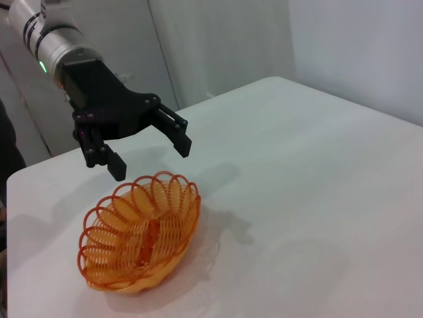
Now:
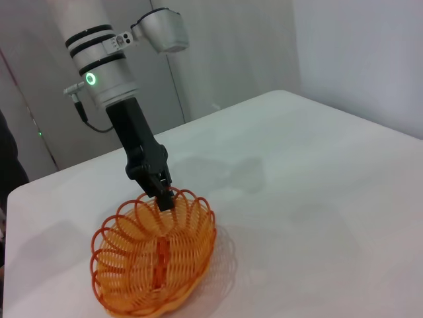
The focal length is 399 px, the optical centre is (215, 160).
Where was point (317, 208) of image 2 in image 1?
[311, 189]
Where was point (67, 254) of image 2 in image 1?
[66, 235]
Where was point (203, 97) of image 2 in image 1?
[198, 85]
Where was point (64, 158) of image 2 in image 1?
[57, 146]
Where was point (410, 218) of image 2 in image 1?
[400, 198]
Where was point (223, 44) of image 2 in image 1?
[218, 31]
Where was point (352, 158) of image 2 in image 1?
[345, 141]
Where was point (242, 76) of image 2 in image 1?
[237, 63]
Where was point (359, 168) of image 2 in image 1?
[352, 151]
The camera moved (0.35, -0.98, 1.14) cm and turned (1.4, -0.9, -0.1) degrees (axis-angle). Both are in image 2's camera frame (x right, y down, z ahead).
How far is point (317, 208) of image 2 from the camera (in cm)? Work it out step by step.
In image 1: (311, 189)
Lens distortion: small
Corrected for the turn = (311, 189) rotated by (-1.4, 0.9, 0.1) degrees = (318, 199)
Parallax in y = 199 − 208 = -9 px, too small to triangulate
Estimated depth ≈ 52.3 cm
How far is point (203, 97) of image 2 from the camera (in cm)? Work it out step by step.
In image 1: (198, 85)
Lens distortion: small
Corrected for the turn = (198, 85) rotated by (-1.4, 0.9, 0.1) degrees = (204, 95)
Parallax in y = 95 − 97 = -2 px, too small to triangulate
Estimated depth ≈ 171.2 cm
